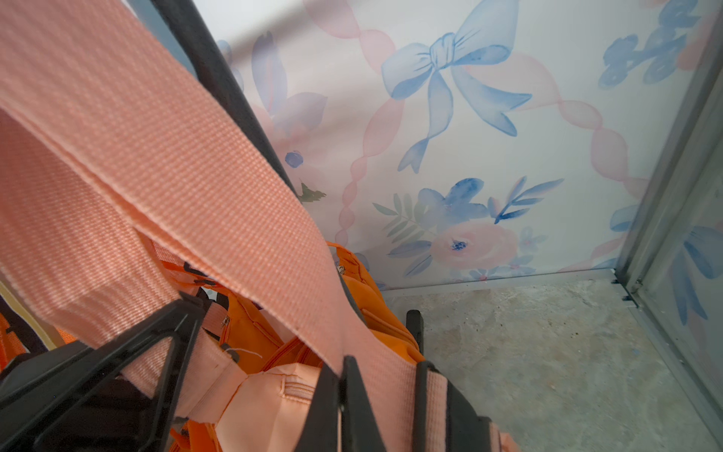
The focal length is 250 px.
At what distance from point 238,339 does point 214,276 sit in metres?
0.326

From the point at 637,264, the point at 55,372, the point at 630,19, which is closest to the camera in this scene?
the point at 55,372

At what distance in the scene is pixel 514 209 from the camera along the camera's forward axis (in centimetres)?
40.8

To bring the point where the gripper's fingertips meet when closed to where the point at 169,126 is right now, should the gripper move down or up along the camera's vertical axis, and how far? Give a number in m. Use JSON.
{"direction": "up", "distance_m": 0.076}

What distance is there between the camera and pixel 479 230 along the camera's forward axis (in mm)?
445

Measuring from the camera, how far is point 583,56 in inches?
10.78

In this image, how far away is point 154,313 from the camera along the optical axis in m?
0.117

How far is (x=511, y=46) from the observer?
278 millimetres

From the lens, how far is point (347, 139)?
37.7 cm

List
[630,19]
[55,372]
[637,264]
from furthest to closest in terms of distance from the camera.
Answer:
[637,264], [630,19], [55,372]

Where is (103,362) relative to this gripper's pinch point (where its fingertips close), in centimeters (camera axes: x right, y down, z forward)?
(-10.1, 0.2, 1.0)

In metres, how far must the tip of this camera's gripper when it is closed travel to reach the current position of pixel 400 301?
0.474

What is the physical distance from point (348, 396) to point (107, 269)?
0.113m

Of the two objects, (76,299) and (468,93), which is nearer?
(76,299)

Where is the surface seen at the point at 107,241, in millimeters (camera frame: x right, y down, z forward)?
(-102, 6, 108)

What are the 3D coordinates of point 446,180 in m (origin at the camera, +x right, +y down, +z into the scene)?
(0.157, -0.066, 0.395)

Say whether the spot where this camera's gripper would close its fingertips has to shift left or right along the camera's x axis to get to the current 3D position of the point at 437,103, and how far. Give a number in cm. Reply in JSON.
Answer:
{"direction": "right", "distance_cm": 11.8}

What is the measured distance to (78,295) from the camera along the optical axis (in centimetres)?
10.5

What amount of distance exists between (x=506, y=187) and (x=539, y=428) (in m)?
0.312

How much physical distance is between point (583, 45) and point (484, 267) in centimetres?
34.5

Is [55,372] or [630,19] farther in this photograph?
[630,19]

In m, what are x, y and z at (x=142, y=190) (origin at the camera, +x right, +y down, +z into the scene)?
(-0.049, -0.008, 0.062)

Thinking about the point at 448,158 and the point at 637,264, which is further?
the point at 637,264

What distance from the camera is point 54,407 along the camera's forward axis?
9.5cm

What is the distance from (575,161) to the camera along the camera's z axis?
34.5 centimetres

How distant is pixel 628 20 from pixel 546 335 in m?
0.389

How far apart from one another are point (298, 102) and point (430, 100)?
0.580 ft
